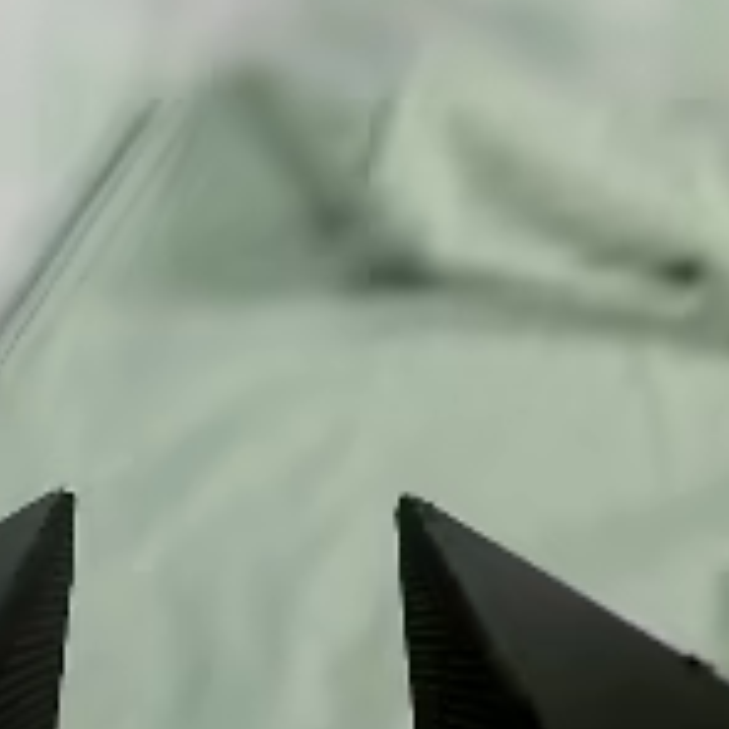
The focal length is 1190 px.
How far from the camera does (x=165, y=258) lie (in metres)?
0.323

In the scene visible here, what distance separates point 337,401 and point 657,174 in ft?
0.492

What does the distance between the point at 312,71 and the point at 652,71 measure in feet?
0.472

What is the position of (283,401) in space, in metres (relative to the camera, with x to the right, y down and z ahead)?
(-0.025, 0.011, 0.357)

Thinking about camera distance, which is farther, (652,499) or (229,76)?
(652,499)

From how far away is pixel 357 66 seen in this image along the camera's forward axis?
339 mm

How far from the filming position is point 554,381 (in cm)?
42.1

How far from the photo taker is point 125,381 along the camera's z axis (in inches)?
12.79

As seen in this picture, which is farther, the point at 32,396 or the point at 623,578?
the point at 623,578

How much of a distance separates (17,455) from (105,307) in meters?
0.046

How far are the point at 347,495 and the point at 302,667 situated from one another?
0.196 feet

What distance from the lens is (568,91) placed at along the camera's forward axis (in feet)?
1.304

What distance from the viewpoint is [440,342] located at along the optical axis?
1.271 feet

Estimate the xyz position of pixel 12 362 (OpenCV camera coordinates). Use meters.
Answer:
(-0.091, -0.001, 0.299)

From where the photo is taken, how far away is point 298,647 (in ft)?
1.261

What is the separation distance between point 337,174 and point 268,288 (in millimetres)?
39

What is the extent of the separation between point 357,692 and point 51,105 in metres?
0.224

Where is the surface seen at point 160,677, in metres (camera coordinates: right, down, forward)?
(-0.062, 0.095, 0.355)

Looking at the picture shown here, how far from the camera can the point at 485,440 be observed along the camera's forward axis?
40.8 centimetres

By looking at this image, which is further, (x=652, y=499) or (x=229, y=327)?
(x=652, y=499)

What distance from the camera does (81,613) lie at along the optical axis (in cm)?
33.2
